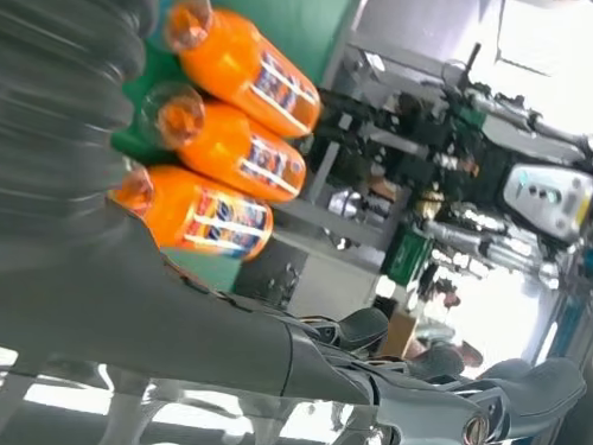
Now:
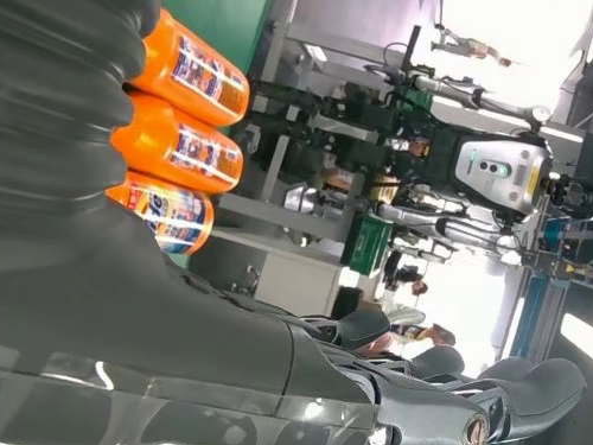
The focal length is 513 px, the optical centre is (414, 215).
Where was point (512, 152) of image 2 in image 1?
[563, 179]
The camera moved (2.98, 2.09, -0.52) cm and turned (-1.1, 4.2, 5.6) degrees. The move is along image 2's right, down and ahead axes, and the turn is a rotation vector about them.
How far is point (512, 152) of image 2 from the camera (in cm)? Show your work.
Same point in image 1: (563, 179)
Lens distortion: small
With the camera's turn undone = (563, 179) rotated by (1.1, -4.2, -5.6) degrees = (519, 158)
Parallax in x = 519 - 512 = 7 px, too small to triangulate
Depth: about 210.8 cm
